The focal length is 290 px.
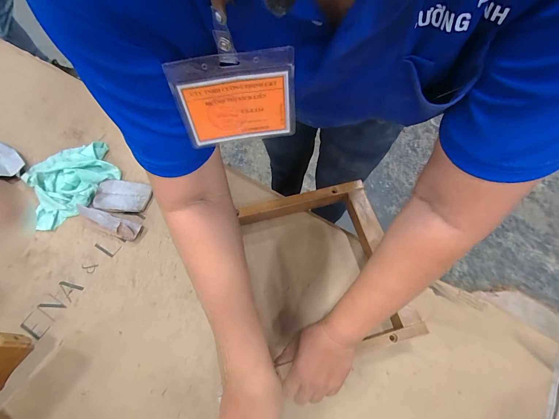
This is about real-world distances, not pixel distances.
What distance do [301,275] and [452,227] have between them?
30.0 centimetres

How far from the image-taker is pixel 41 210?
0.557 metres

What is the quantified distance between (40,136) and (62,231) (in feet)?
0.799

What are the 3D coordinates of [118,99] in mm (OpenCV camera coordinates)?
(-132, -90, 234)

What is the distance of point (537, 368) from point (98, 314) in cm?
75.3

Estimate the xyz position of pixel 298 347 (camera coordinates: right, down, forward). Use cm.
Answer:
(2.8, 20.5, 42.5)

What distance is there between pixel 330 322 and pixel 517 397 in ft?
1.154

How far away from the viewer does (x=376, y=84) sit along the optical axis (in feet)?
0.833

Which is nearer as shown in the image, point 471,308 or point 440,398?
point 440,398

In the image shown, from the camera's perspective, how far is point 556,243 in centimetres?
132.0

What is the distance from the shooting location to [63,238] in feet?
1.785

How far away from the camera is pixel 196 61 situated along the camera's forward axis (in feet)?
0.710

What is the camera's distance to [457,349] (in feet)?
1.609

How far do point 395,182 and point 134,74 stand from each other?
4.462 ft

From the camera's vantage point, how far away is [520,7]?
0.526 ft

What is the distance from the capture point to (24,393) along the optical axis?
0.446 m

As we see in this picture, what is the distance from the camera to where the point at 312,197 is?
1.809 feet

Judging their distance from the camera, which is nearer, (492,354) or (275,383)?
(275,383)

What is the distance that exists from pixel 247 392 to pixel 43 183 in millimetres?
556

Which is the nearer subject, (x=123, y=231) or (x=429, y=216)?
(x=429, y=216)

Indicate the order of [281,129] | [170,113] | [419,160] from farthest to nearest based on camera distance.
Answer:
[419,160] → [281,129] → [170,113]

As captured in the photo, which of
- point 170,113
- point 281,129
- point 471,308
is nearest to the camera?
point 170,113

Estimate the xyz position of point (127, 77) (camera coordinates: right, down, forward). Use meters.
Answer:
(-0.115, -0.100, 0.217)
